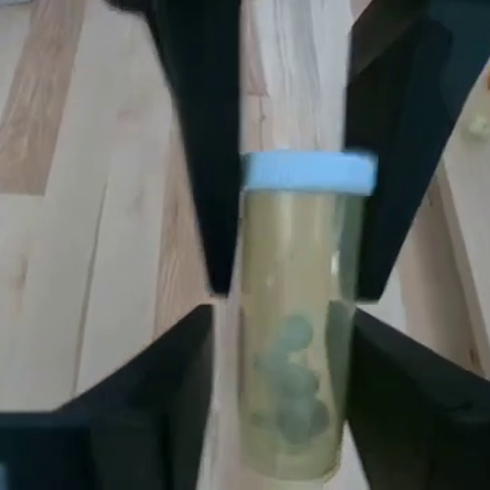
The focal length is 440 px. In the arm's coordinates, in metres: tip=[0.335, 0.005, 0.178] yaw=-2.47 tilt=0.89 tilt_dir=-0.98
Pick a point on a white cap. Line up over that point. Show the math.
White cap: at (336, 172)
Spot straight below the gripper: (274, 323)
Error right in the image ≈ 0.002 m
Error up in the image ≈ 0.010 m
Image right, in the arm's axes = (cos(yaw), sin(yaw)) = (cos(-2.47), sin(-2.47)) = (-0.783, -0.622)
Image up, in the arm's axes = (-sin(yaw), cos(yaw)) = (0.622, -0.783)
Move = error right · image right + error up · image up = 0.002 · (-0.783, -0.622) + 0.010 · (0.622, -0.783) = (0.005, -0.009) m
New position = tip + move = (0.335, 0.005) + (0.005, -0.009) = (0.340, -0.004) m
Distance to move = √(0.005² + (-0.009)²) = 0.010 m
Already lined up (within 0.02 m)? 0.010 < 0.02, so yes
